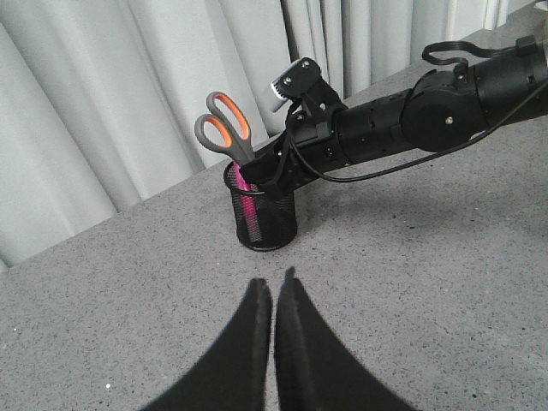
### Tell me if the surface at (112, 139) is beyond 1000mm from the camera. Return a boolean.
False

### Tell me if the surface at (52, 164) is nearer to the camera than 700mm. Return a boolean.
True

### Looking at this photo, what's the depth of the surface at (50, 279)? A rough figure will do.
Approximately 55cm.

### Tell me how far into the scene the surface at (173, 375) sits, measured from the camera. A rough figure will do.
Approximately 42cm.

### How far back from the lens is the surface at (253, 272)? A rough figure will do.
Approximately 51cm.

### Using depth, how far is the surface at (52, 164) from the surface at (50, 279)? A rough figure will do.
Approximately 15cm.

